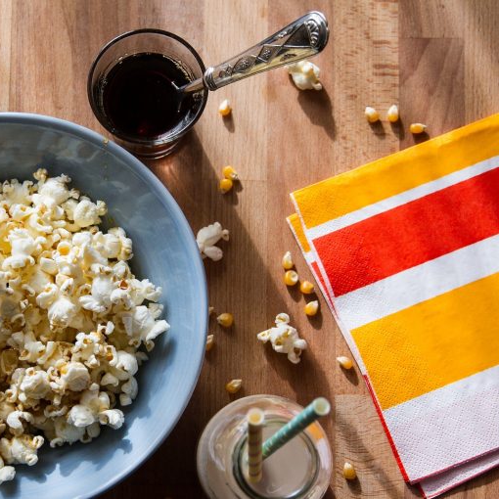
how far away is the silver spoon at pixel (x=266, y=54) from the camera in this shot
Give it in cm. ~61.2 cm
How far away does pixel (x=4, y=138) sit from the point where this was shot (cm)? ~64.7 cm
Can you tell how far pixel (x=384, y=302) is from the camera (cm)? ~70.7 cm
i need the depth for pixel (x=70, y=411)
Give it in cm. ~62.4 cm
